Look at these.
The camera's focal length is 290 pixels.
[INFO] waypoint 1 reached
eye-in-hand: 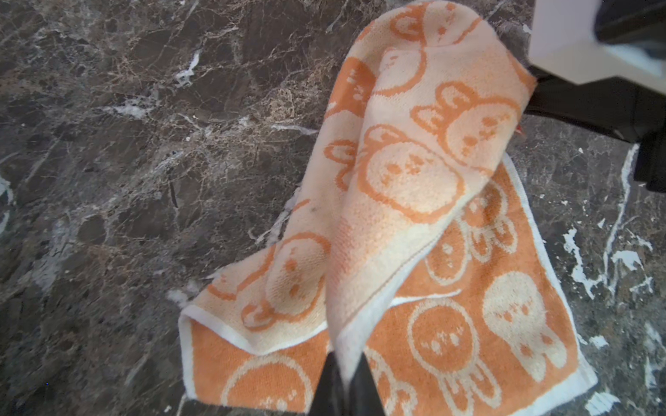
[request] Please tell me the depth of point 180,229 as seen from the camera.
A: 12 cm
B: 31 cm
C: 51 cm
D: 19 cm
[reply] D
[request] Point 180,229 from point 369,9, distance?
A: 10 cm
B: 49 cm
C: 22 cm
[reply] C
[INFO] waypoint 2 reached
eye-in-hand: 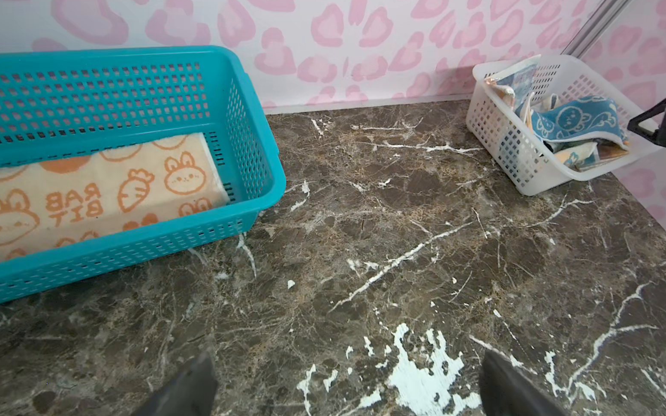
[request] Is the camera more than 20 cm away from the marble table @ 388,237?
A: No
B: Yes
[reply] B
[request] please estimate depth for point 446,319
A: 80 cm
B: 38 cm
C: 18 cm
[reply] B
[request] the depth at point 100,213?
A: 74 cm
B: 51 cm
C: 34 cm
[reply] C
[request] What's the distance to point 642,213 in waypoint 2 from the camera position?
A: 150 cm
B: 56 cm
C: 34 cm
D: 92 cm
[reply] B
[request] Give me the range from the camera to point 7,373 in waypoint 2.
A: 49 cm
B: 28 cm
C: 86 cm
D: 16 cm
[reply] B
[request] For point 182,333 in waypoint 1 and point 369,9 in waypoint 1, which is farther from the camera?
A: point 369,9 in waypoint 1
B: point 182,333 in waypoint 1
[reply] A
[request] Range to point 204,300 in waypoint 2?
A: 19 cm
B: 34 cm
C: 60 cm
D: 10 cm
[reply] B
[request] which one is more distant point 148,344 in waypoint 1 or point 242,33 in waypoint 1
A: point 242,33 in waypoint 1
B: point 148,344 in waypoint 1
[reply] A
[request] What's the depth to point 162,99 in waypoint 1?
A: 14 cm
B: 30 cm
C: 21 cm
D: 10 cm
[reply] C
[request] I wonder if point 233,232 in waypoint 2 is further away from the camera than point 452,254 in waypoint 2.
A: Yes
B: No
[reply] B
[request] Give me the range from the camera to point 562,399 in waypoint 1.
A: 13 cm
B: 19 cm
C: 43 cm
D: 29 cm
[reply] B
